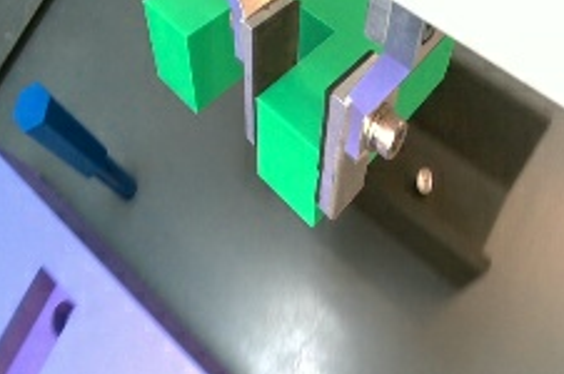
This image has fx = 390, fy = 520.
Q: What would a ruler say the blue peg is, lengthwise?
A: 3.7 inches
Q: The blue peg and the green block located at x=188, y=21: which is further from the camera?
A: The blue peg
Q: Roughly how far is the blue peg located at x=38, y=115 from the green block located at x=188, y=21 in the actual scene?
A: 3.9 inches
